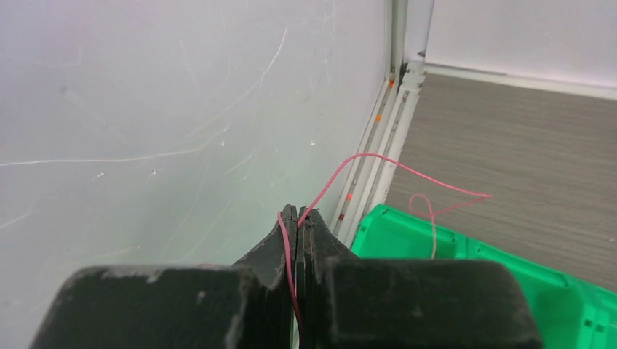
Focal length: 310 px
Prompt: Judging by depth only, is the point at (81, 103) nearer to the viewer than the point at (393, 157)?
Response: yep

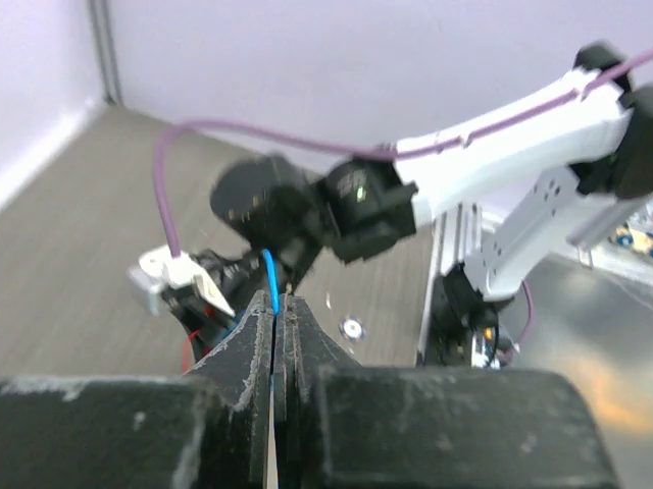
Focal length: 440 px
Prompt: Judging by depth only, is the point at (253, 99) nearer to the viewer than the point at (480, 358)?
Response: nope

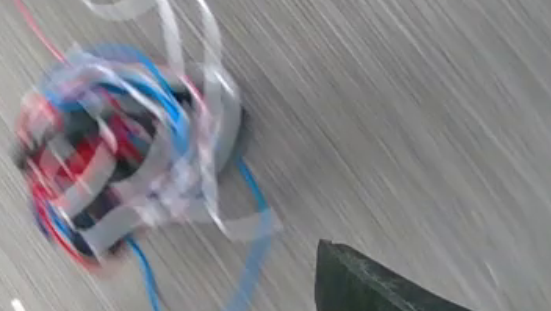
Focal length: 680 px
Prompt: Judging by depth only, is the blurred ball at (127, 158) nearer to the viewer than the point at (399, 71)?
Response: yep

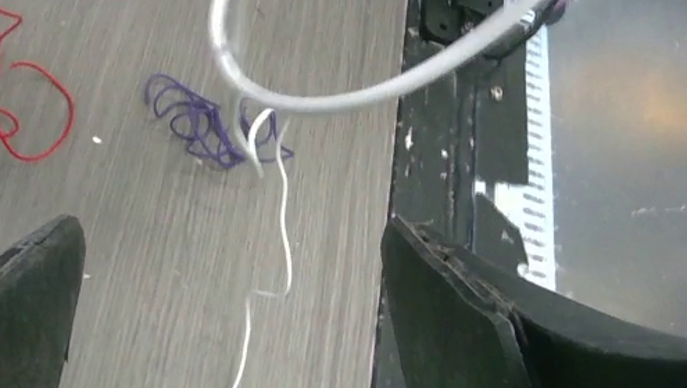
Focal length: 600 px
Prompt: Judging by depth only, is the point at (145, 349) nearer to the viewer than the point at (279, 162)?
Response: yep

